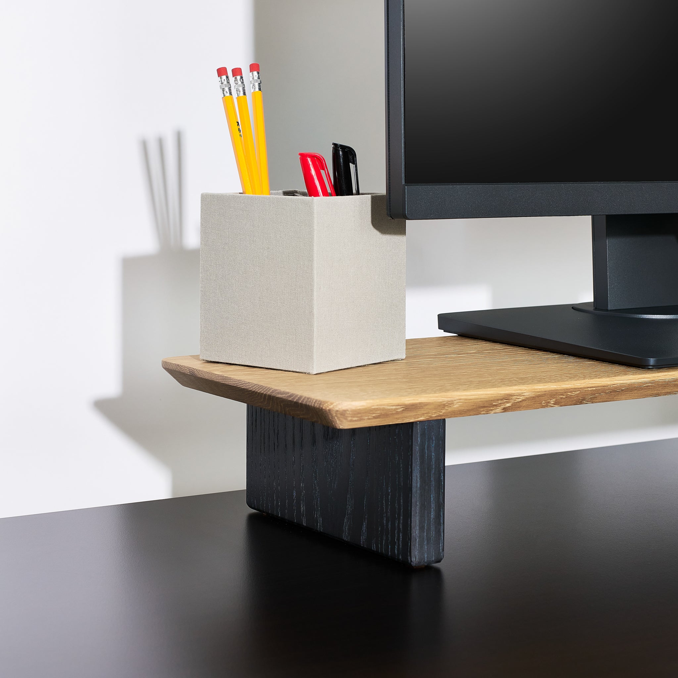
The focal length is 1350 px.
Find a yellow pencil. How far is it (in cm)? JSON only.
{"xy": [259, 126], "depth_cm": 80.8}
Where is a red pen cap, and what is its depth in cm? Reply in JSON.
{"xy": [316, 175], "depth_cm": 79.7}
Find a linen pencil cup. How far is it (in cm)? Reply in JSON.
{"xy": [300, 280], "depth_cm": 75.5}
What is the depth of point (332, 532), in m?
0.802
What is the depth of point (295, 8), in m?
1.016
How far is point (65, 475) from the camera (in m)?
0.972
